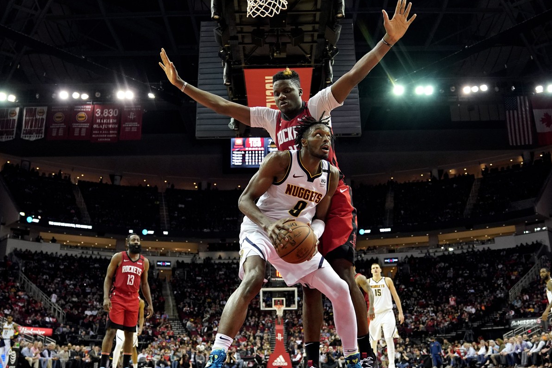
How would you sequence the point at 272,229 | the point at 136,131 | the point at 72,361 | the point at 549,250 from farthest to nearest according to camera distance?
the point at 549,250 > the point at 136,131 > the point at 72,361 > the point at 272,229

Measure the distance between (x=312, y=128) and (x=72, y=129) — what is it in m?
22.4

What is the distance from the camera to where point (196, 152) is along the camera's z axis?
35.1 metres

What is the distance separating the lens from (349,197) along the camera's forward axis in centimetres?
413

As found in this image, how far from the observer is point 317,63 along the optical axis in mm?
10768

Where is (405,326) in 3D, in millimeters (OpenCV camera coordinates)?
(6086, 6701, 25017)

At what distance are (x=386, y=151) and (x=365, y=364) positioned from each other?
32.0 m

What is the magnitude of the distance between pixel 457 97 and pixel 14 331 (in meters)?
21.0

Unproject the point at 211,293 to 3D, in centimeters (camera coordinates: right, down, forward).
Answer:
(-371, 626, 3041)

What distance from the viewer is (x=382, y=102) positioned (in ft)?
88.8

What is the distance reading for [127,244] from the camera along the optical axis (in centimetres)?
752

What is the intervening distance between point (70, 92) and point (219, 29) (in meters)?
16.6

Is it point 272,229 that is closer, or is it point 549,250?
point 272,229

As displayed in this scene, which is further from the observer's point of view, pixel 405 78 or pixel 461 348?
pixel 405 78

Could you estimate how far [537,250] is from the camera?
1175 inches

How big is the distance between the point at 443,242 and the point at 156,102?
21.6 meters

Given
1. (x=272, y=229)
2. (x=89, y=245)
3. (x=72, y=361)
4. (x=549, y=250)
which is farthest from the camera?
(x=89, y=245)

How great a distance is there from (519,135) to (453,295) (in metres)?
9.15

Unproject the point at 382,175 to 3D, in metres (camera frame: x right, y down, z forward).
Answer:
(7.63, -0.64, 38.18)

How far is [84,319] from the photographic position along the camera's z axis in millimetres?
25405

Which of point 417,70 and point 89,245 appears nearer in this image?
point 417,70

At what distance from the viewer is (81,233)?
33.3 m

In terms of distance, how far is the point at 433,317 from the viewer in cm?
2547
